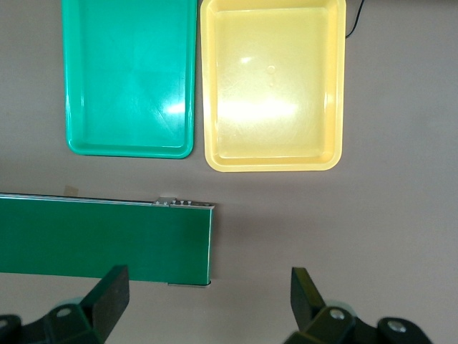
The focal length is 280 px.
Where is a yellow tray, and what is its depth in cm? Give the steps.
Position in the image: (274, 53)
Endpoints: (203, 85), (343, 85)
Size in pixels = 343 − 203 = 140 px
Physical size ≈ 26.3 cm
Depth = focal length × physical size ÷ size in pixels = 280 × 26.3 ÷ 140 = 52.6 cm
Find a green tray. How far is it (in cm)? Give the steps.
Position in the image: (129, 49)
Endpoints: (65, 79), (194, 79)
Size in pixels = 194 − 65 = 129 px
Physical size ≈ 25.2 cm
Depth = focal length × physical size ÷ size in pixels = 280 × 25.2 ÷ 129 = 54.7 cm
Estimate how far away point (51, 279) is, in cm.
60.7
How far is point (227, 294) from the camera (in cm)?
60.0
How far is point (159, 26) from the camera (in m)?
0.539
